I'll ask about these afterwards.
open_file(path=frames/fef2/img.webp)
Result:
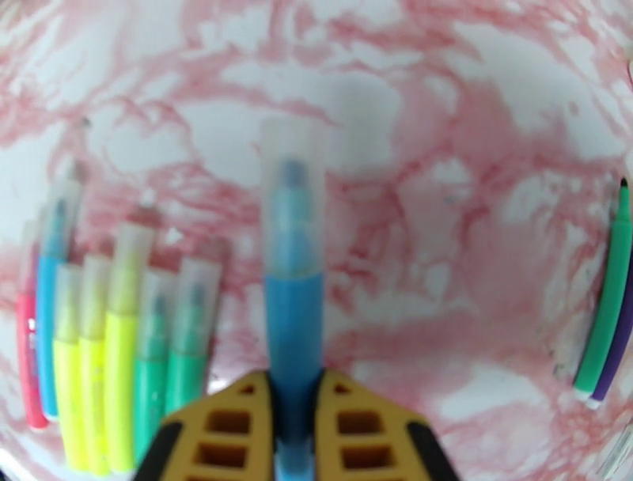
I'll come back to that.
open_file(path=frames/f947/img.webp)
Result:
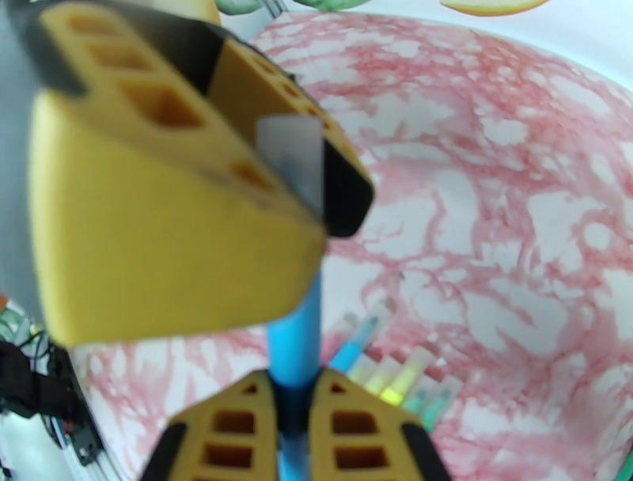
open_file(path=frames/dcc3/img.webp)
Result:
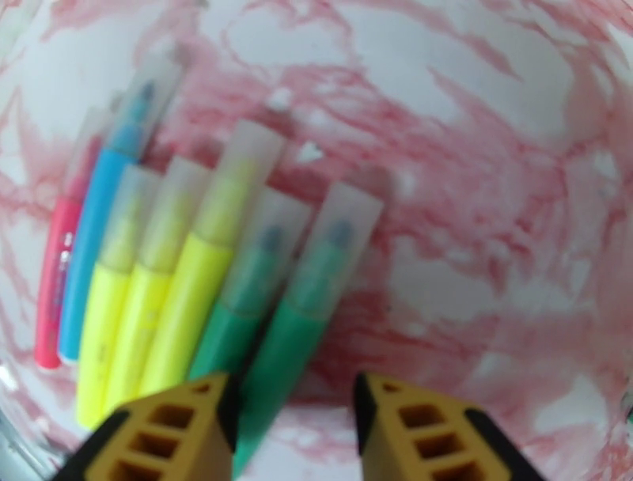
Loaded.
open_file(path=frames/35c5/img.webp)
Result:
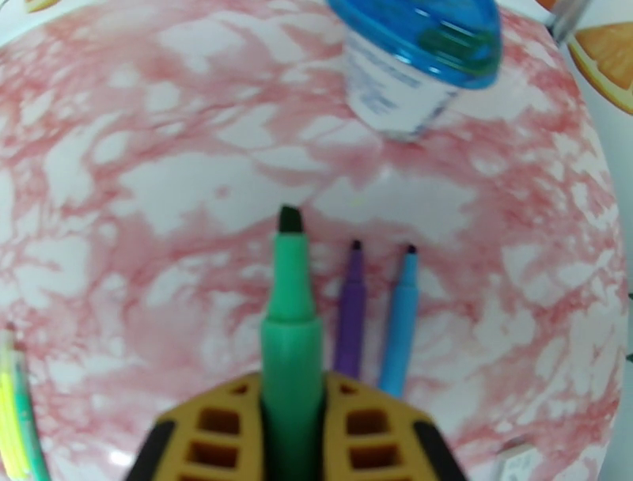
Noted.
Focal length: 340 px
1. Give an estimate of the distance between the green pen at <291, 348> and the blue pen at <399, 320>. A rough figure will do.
5 inches.
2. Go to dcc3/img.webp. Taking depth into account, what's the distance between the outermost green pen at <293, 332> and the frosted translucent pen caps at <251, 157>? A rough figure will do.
2 inches.
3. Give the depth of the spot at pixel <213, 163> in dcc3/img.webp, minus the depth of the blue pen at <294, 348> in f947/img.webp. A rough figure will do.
1 inch.
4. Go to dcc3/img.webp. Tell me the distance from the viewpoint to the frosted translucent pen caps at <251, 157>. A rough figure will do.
4 inches.
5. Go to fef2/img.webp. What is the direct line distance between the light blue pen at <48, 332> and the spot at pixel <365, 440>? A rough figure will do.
6 inches.
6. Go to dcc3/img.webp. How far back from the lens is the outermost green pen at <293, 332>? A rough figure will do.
3 inches.
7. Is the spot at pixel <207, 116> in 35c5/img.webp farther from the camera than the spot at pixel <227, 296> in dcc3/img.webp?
Yes.
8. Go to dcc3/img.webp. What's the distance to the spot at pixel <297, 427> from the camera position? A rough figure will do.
4 inches.
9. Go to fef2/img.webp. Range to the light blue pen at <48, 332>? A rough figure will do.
4 inches.
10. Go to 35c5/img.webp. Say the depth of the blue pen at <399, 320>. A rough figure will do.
7 inches.
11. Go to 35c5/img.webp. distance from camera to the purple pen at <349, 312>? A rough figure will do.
7 inches.
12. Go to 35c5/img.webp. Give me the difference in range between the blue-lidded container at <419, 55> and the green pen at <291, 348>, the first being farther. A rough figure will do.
2 inches.
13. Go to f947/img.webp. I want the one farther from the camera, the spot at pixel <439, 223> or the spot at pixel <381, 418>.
The spot at pixel <439, 223>.
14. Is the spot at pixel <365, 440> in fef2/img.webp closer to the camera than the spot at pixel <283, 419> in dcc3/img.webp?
Yes.
